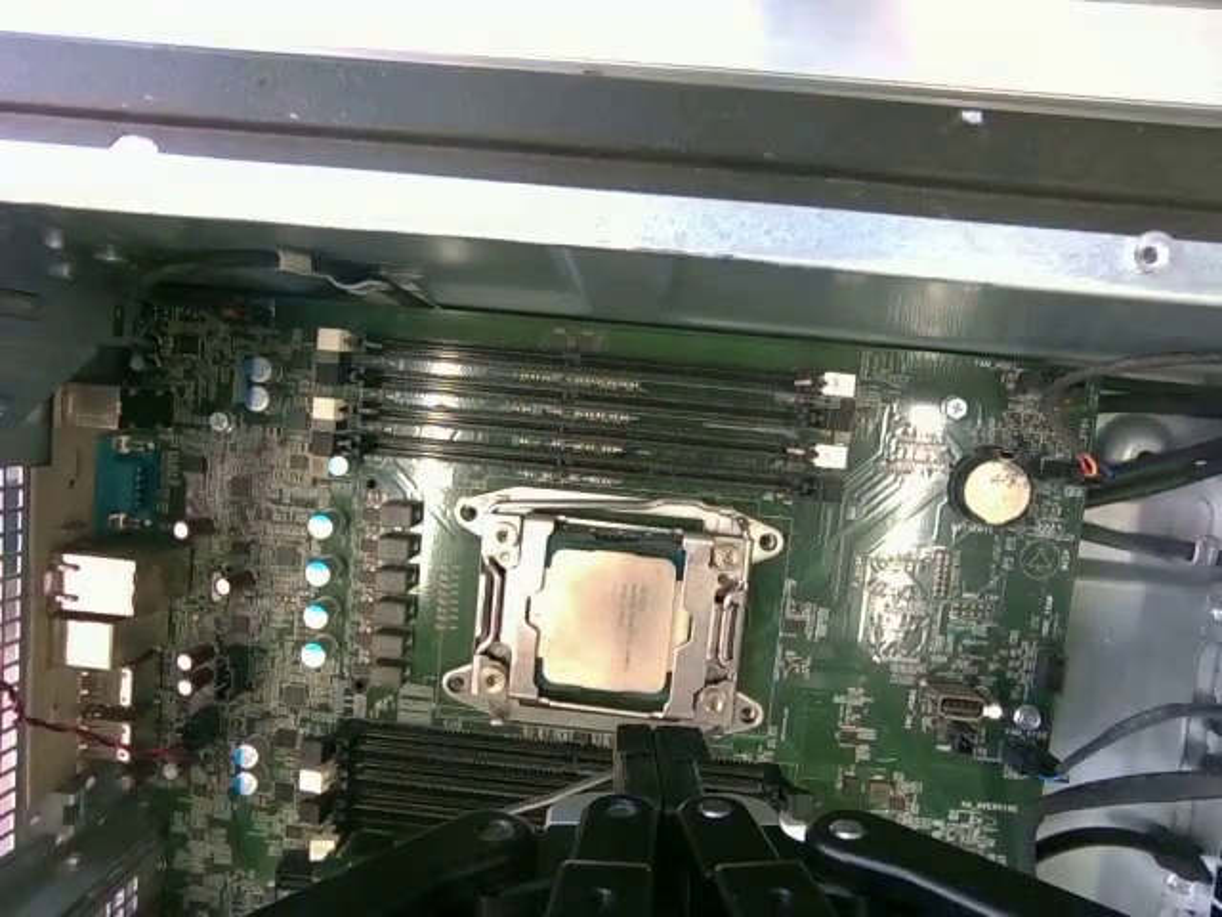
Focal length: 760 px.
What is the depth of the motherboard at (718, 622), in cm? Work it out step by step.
Real span ≈ 29.0 cm
Edges: (171, 602), (1062, 636)
Span in pixels = sqrt((1062 - 171)^2 + (636 - 602)^2) = 892 px
Distance = focal length * real span / span in pixels = 760 * 29.0 / 892 = 24.7 cm
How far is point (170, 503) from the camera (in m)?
0.25
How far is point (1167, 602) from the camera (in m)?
0.25
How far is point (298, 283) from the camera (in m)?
0.22
